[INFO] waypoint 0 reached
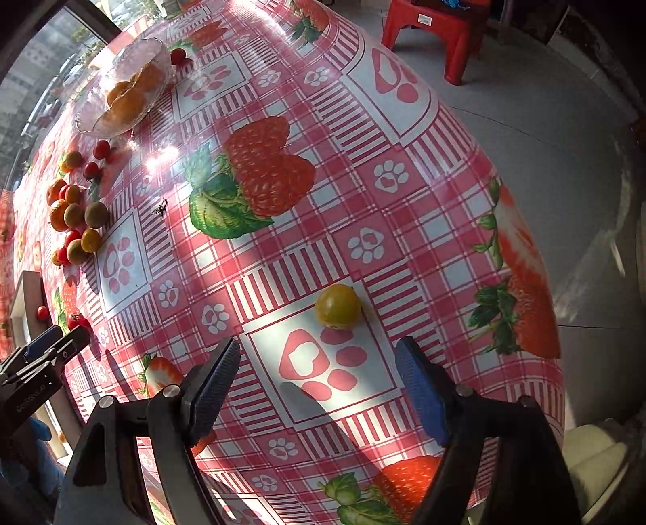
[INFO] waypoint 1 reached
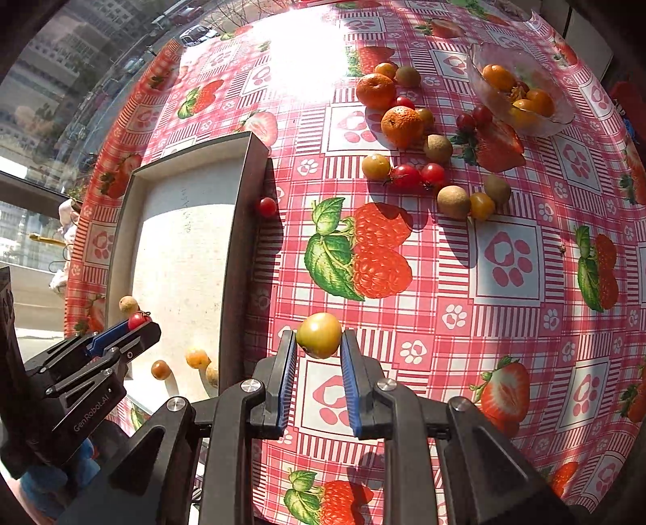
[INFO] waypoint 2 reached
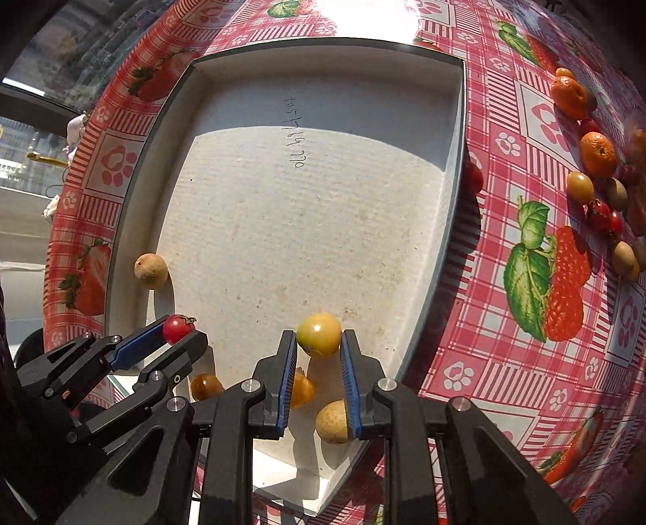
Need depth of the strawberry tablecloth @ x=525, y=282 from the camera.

Depth: 10.5 cm.

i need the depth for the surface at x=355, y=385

7.9 cm or so.

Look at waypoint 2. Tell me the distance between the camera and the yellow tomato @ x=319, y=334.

10.8 cm from the camera.

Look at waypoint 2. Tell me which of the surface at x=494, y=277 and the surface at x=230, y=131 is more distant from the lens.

Farther: the surface at x=230, y=131

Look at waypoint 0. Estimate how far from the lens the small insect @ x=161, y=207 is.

The small insect @ x=161, y=207 sits about 14.4 cm away.

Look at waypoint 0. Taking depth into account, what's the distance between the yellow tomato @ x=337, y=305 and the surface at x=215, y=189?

Around 10.3 cm, point to point.

